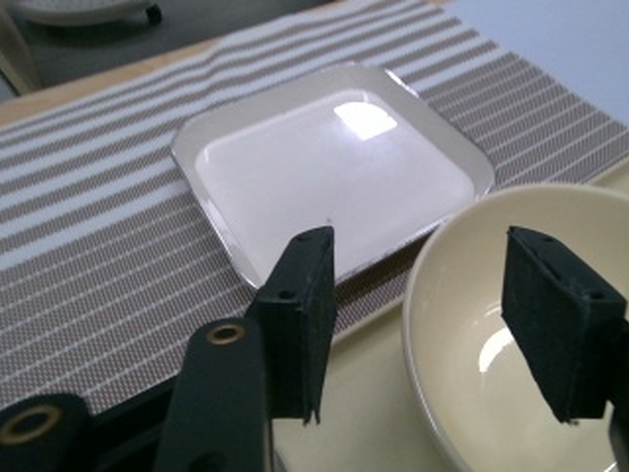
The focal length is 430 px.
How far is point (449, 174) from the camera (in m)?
0.255
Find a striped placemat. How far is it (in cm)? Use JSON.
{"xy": [95, 276], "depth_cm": 21.4}
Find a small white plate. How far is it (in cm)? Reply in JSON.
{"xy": [331, 152], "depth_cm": 26.9}
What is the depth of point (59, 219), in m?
0.236
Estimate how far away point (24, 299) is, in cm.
20.6
